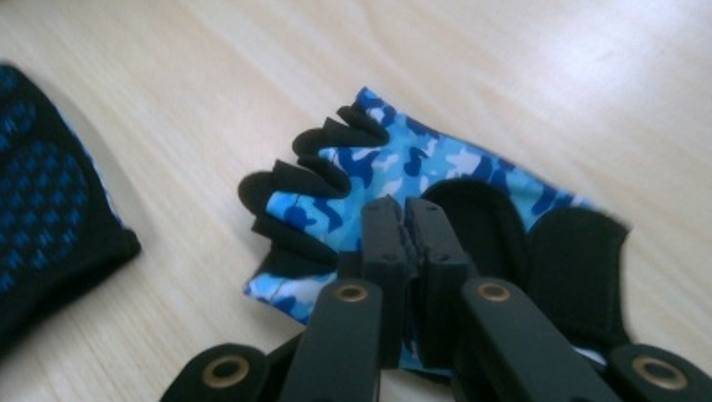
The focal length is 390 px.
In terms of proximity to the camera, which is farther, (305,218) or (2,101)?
(2,101)

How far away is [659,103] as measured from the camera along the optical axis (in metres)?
0.172

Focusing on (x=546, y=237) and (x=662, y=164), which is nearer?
(x=546, y=237)

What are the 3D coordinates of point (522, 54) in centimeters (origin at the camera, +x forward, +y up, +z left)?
(18.1, 6.9, -7.8)

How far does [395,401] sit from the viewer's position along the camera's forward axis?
0.107m

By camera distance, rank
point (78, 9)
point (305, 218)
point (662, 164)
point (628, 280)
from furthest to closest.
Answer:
point (78, 9) → point (662, 164) → point (628, 280) → point (305, 218)

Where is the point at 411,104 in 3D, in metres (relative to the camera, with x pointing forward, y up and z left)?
(0.165, 0.041, -0.024)

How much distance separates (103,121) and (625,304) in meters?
0.204

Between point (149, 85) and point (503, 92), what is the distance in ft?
0.495

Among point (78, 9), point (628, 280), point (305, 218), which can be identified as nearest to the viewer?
point (305, 218)

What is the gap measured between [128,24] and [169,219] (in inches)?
4.08

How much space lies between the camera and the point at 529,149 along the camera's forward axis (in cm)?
15.7

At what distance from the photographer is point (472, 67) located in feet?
0.579

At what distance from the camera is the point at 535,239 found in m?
0.110

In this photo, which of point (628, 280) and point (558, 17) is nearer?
point (628, 280)

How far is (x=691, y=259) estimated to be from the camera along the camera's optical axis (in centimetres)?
13.9

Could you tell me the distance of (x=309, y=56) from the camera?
175 millimetres

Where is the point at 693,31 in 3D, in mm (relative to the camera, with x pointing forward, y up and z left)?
(195, 86, -172)

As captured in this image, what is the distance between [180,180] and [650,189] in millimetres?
181

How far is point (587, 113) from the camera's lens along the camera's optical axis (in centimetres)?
16.7

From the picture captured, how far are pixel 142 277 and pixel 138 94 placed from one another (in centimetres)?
7.9

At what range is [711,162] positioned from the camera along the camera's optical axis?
159mm

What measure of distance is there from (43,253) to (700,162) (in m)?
0.242
